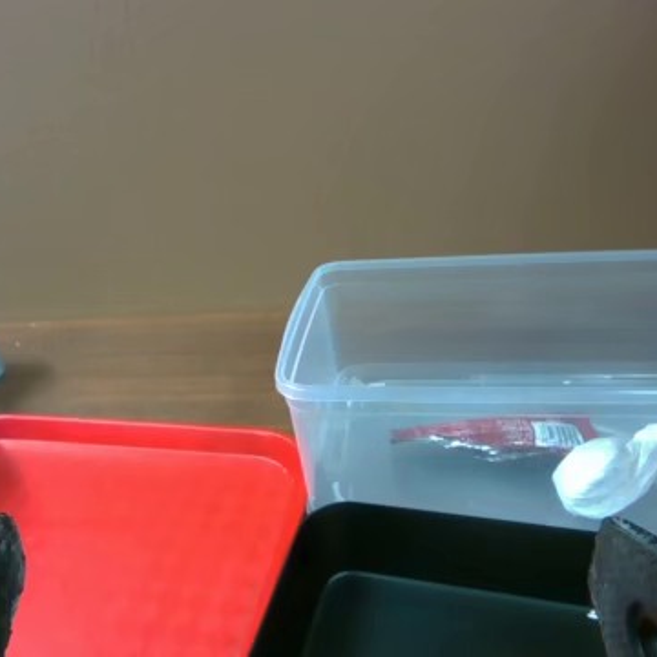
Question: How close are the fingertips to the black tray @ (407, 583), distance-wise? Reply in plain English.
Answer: About 9.4 inches.

